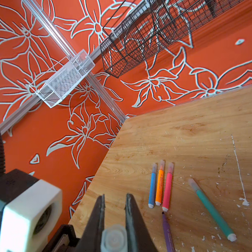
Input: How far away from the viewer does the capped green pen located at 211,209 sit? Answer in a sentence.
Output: Looking through the camera, the capped green pen located at 211,209 is about 321 millimetres away.
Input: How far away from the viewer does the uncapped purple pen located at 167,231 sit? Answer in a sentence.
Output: Looking through the camera, the uncapped purple pen located at 167,231 is about 341 millimetres away.
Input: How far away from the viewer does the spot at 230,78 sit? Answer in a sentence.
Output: Looking through the camera, the spot at 230,78 is about 530 millimetres away.
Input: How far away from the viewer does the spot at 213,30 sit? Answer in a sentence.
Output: Looking through the camera, the spot at 213,30 is about 455 millimetres away.
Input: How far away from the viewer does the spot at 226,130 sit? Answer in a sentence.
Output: Looking through the camera, the spot at 226,130 is about 435 millimetres away.
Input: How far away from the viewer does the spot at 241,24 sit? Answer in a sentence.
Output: Looking through the camera, the spot at 241,24 is about 422 millimetres away.
